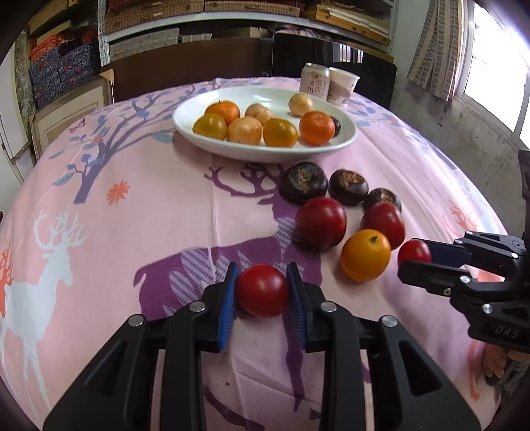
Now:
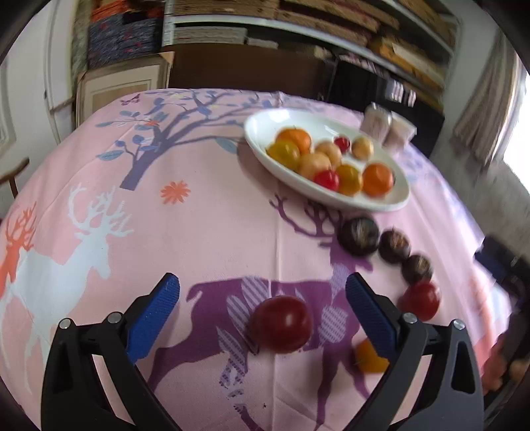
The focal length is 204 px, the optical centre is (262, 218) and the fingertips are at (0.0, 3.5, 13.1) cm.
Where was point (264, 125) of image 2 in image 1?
[193, 108]
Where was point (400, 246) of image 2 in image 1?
[353, 184]
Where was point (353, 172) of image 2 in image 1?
[284, 124]
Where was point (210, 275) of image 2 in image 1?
[152, 257]
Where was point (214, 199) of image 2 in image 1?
[151, 188]
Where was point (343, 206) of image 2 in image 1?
[280, 159]
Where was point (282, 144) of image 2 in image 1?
[205, 118]
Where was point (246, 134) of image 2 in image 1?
[174, 120]
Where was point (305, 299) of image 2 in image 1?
[250, 259]
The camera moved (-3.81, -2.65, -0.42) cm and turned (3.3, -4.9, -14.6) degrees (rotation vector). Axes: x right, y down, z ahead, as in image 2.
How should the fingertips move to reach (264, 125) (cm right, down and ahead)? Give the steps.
In image 1: (193, 108)
Lens distortion: too large to triangulate
Estimated depth ≈ 29.4 cm
Right of the camera ≈ 0.4 cm
Down from the camera ≈ -14.5 cm
Offset = (right, down, depth) - fingertips = (0.4, -14.5, 29.4) - (0.0, 3.5, 13.1) = (0.4, -18.0, 16.3) cm
Between the fingers? no
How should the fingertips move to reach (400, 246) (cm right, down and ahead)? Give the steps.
In image 1: (353, 184)
Lens distortion: too large to triangulate
Estimated depth ≈ 17.5 cm
Right of the camera ≈ 14.3 cm
Down from the camera ≈ 2.9 cm
Offset = (right, down, depth) - fingertips = (14.3, 2.9, 17.5) - (0.0, 3.5, 13.1) = (14.3, -0.6, 4.4) cm
Between the fingers? no
